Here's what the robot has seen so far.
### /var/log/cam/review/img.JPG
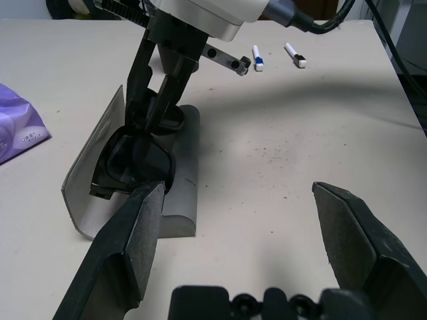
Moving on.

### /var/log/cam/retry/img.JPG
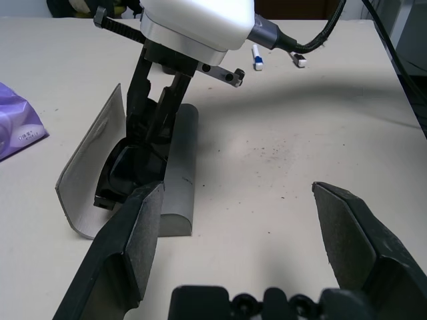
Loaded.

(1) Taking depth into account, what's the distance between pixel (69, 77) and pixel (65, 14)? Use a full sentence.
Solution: The Euclidean distance from pixel (69, 77) to pixel (65, 14) measures 84.1 inches.
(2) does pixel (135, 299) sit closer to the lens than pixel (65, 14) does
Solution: Yes
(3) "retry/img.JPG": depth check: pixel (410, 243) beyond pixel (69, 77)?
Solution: No
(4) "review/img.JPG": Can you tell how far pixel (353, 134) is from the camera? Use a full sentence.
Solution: Judging by eye, pixel (353, 134) is 10.4 inches from the camera.
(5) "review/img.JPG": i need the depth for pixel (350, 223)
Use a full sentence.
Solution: The distance between the lens and pixel (350, 223) is 3.4 inches.
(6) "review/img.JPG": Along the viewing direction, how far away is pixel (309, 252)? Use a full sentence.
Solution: Along the camera's viewing axis, pixel (309, 252) is 6.7 inches out.
